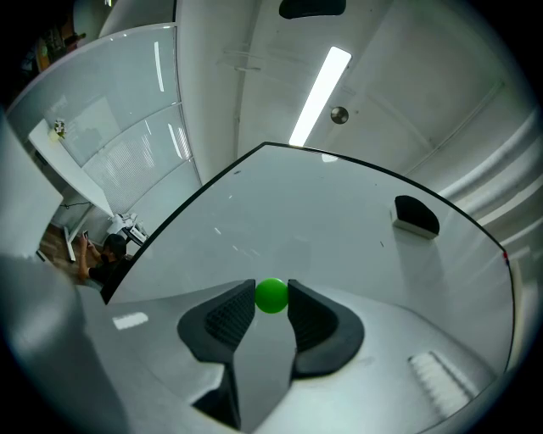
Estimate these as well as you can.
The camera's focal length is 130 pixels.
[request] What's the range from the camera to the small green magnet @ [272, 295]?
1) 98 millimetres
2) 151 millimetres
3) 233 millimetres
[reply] 1
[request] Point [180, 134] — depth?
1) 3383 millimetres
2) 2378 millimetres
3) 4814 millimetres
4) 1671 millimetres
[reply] 4
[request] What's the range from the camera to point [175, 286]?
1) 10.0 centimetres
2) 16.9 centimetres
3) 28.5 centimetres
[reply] 2
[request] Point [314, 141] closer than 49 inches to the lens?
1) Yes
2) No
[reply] 2
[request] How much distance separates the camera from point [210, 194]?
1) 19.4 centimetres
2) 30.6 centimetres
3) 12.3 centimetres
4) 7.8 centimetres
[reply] 2
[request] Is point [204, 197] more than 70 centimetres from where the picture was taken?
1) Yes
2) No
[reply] 2
